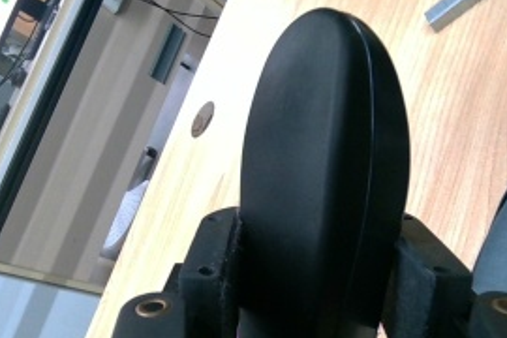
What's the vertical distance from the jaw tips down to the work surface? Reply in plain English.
I'd estimate 12.7 cm.
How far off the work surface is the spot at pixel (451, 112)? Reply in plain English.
It's 0.0 cm up.
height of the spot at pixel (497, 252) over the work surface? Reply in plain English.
Its height is 1.5 cm.
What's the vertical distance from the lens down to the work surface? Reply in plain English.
The camera is at 20.4 cm.
